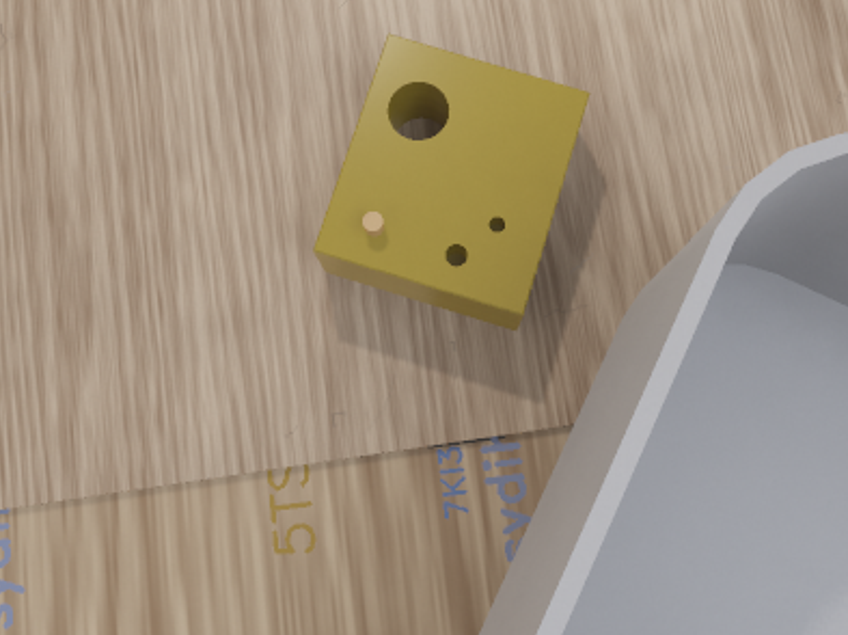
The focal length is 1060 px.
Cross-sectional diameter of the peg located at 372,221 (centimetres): 0.6
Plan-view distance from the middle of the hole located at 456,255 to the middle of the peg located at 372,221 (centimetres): 2.4
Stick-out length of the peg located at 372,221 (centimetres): 0.6
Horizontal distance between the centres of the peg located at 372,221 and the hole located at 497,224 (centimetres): 3.4
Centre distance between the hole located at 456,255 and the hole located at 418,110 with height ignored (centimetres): 4.3
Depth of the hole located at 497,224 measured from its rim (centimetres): 0.8
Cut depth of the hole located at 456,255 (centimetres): 1.2
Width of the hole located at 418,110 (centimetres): 1.7
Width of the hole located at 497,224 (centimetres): 0.4
